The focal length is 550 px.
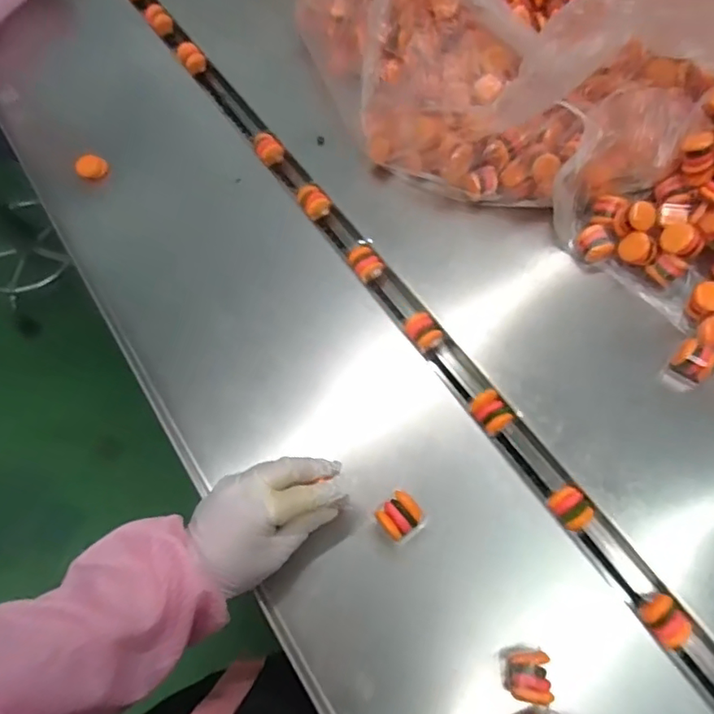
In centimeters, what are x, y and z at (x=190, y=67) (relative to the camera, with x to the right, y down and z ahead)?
(-21.4, -37.3, 71.3)

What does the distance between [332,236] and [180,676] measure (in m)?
0.50

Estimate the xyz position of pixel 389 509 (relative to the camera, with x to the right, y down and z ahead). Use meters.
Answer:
(0.027, 0.123, 0.449)

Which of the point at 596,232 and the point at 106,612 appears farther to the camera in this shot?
the point at 596,232

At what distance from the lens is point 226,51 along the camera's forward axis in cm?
89.5

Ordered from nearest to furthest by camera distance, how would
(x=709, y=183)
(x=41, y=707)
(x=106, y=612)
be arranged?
(x=41, y=707) → (x=106, y=612) → (x=709, y=183)

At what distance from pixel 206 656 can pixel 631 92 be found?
714 mm

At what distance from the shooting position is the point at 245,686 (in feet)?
1.56

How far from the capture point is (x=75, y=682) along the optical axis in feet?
1.13

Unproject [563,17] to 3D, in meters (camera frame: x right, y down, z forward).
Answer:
(0.173, -0.285, 0.465)

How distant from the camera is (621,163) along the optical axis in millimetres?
542

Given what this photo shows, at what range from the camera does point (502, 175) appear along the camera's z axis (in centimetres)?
58.5

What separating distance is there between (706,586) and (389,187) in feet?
1.64

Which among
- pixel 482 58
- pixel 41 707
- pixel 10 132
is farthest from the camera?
pixel 10 132

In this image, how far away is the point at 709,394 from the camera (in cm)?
51.8

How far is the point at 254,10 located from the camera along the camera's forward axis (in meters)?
0.87

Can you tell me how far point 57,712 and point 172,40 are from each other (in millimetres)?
771

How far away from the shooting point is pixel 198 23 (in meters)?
0.86

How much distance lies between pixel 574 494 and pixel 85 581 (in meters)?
0.38

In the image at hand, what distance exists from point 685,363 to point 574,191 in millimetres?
191

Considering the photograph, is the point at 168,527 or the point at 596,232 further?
the point at 596,232

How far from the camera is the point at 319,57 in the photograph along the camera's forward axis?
694mm

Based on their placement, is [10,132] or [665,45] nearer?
[665,45]
